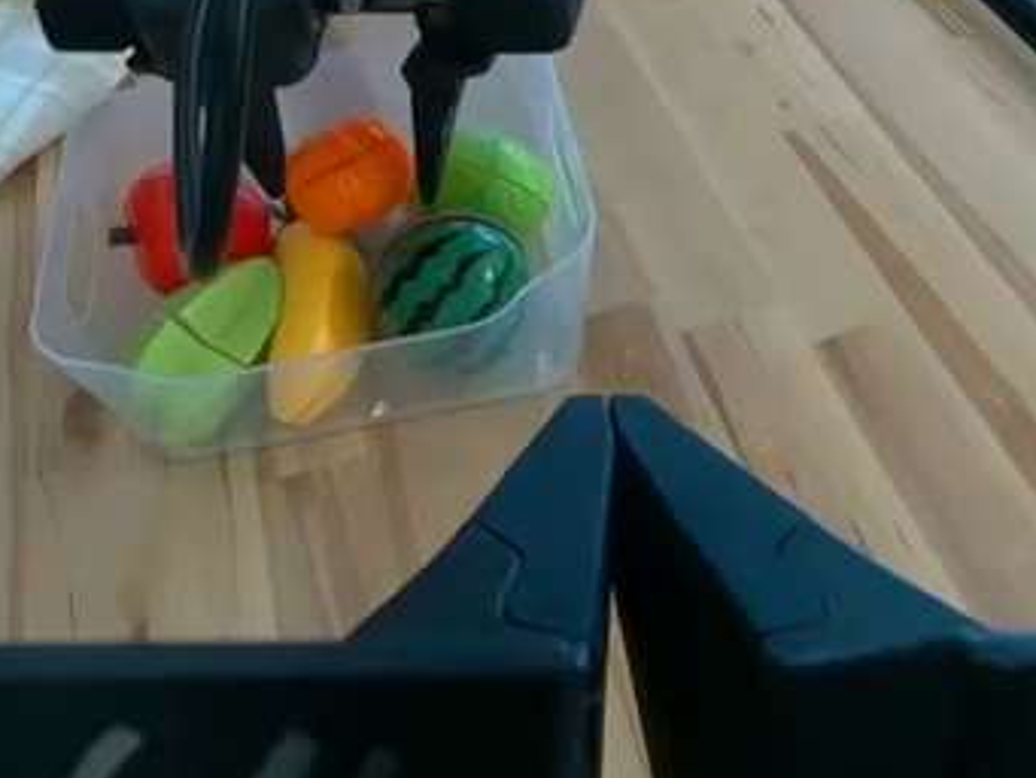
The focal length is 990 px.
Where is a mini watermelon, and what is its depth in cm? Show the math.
Position in the image: (454, 275)
Edge pixels: (378, 283), (525, 256)
Span in pixels = √((525 − 378)² + (283 − 256)²) = 149 px
Real span ≈ 5.8 cm
Distance = focal length × real span ÷ span in pixels = 990 × 5.8 ÷ 149 = 38.5 cm
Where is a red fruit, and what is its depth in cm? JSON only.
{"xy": [150, 232], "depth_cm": 39.4}
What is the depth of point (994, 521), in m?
0.342
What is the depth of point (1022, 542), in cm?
33.6
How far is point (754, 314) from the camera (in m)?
0.405
